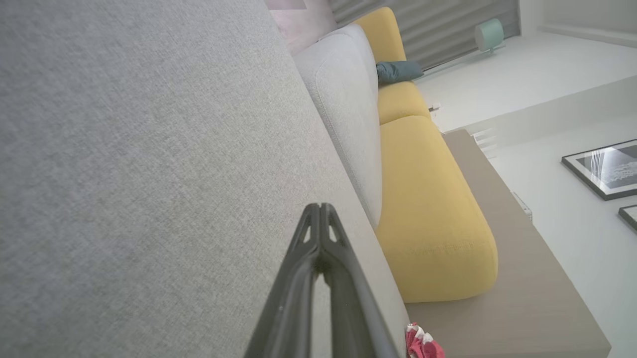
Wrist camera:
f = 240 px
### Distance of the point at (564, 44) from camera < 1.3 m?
nope

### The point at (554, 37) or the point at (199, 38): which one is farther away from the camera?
the point at (554, 37)

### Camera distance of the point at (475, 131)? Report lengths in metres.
about 1.81 m

